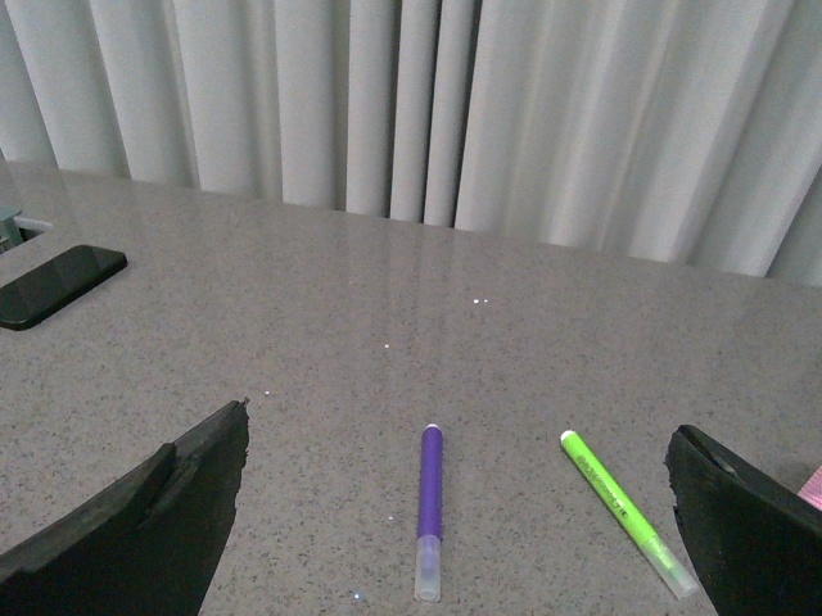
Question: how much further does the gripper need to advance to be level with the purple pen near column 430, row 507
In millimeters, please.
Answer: 151mm

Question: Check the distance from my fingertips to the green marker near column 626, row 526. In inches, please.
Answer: 11.8in

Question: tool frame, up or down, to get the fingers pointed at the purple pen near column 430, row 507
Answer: down

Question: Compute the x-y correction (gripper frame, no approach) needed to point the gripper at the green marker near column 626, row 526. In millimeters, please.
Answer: right: 136mm, then down: 224mm

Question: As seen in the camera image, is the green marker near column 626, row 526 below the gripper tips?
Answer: yes

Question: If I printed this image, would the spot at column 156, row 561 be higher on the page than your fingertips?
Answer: no

